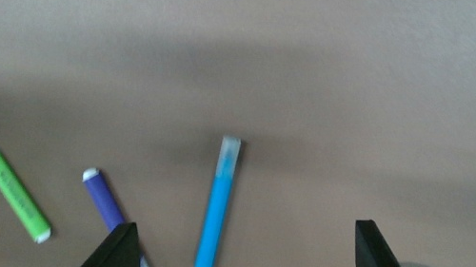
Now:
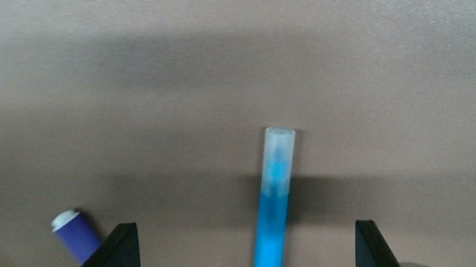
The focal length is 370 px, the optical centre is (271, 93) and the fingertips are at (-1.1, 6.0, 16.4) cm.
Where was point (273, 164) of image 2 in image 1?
[224, 160]
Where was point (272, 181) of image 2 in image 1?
[223, 169]
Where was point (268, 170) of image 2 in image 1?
[221, 162]
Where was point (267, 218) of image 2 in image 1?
[216, 190]
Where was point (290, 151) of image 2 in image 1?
[236, 153]
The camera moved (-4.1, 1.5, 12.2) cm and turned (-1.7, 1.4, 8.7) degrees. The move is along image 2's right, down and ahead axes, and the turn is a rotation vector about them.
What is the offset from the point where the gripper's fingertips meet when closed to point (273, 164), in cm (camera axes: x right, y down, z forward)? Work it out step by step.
In image 1: (224, 160)
Lens distortion: small
Without the rotation = (224, 160) rotated by (1.7, -1.4, -8.7) degrees = (225, 156)
Shift in x = 225 − 273 = -48 px
Pixels from centre = 225 − 271 = -46 px
Depth = (focal length × move right − pixels from centre × move ahead) / shift = (370 × (-4.1) − (-46) × 12.2) / (-48) = (-1517 − (-561.2)) / (-48) = -955.8 / (-48) = 19.9 cm
Right of the camera = (x − centre x) × depth / focal length = (273 − 271) × 19.9 / 370 = 0.1 cm
Down from the camera = (y − centre y) × depth / focal length = (164 − 93) × 19.9 / 370 = 3.8 cm
From the fingertips = (right, down, depth) − fingertips = (0.1, 3.8, 19.9) − (-1.1, 6.0, 16.4) = (1.2, -2.2, 3.5) cm
Would the fingertips close on that exact spot? no
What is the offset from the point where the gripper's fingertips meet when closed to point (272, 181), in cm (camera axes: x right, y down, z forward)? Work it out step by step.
In image 1: (223, 169)
Lens distortion: small
Without the rotation = (223, 169) rotated by (1.7, -1.4, -8.7) degrees = (225, 165)
Shift in x = 225 − 272 = -47 px
Pixels from centre = 225 − 271 = -46 px
Depth = (focal length × move right − pixels from centre × move ahead) / shift = (370 × (-4.1) − (-46) × 12.2) / (-47) = (-1517 − (-561.2)) / (-47) = -955.8 / (-47) = 20.3 cm
Right of the camera = (x − centre x) × depth / focal length = (272 − 271) × 20.3 / 370 = 0.1 cm
Down from the camera = (y − centre y) × depth / focal length = (181 − 93) × 20.3 / 370 = 4.8 cm
From the fingertips = (right, down, depth) − fingertips = (0.1, 4.8, 20.3) − (-1.1, 6.0, 16.4) = (1.2, -1.2, 3.9) cm
Would the fingertips close on that exact spot? no
